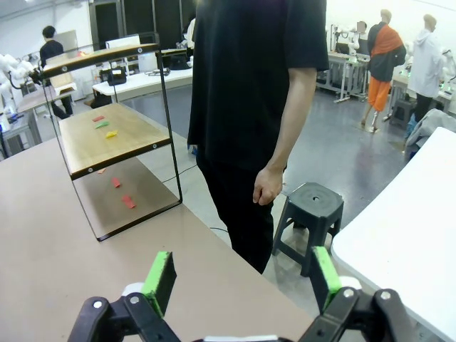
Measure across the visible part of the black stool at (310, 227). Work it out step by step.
Actual span ≈ 26.5 cm
Edge pixels: (283, 209), (325, 238)
Span in the image = √((325 - 283)² + (238 - 209)²) = 51 px
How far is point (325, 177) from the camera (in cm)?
220.7
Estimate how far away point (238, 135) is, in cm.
69.6
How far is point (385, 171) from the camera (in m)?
2.256
